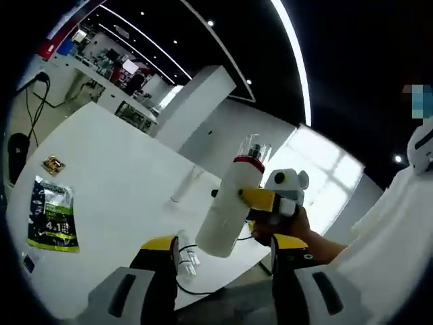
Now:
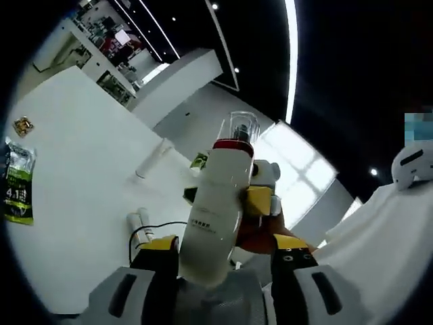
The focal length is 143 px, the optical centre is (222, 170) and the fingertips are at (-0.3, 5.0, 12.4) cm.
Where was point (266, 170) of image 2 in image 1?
[292, 177]
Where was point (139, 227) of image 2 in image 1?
[181, 247]
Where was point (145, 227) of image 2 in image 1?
[187, 247]
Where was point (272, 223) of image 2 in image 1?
[293, 226]
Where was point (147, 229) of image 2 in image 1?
[189, 248]
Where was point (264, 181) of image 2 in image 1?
[289, 187]
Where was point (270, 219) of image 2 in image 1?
[291, 222]
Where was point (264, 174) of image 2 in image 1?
[290, 181]
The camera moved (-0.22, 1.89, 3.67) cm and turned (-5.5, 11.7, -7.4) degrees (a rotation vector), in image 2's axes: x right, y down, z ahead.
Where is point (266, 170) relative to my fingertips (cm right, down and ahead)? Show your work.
Same point in image 1: (292, 177)
Lens distortion: too large to triangulate
Depth ≈ 23.8 cm
Right of the camera ≈ 7.6 cm
Down from the camera ≈ 0.1 cm
From the fingertips = (right, down, depth) - fingertips = (7.6, 0.1, 23.8) - (-0.3, 5.0, 12.4) = (7.9, -4.9, 11.4) cm
Is that point where the fingertips would close? no
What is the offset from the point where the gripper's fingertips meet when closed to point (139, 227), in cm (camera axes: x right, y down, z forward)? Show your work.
Same point in image 1: (181, 247)
Lens distortion: too large to triangulate
Depth ≈ 27.2 cm
Right of the camera ≈ -19.4 cm
Down from the camera ≈ 13.1 cm
From the fingertips = (right, down, depth) - fingertips = (-19.4, 13.1, 27.2) - (-0.3, 5.0, 12.4) = (-19.1, 8.1, 14.8) cm
Is that point where the fingertips would close? no
